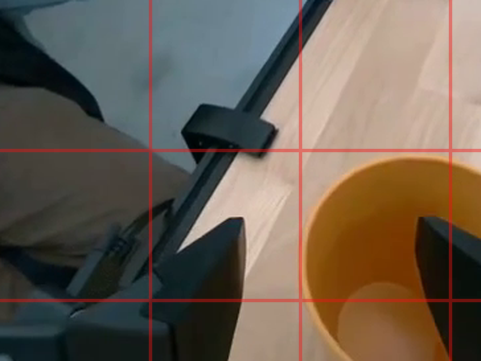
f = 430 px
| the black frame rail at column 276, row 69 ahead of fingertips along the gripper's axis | 8.9 in |
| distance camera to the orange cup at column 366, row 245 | 7.5 in |
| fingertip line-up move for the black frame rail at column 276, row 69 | 0.8 in left, 0.3 in up |
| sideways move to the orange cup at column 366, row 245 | 0.9 in right |
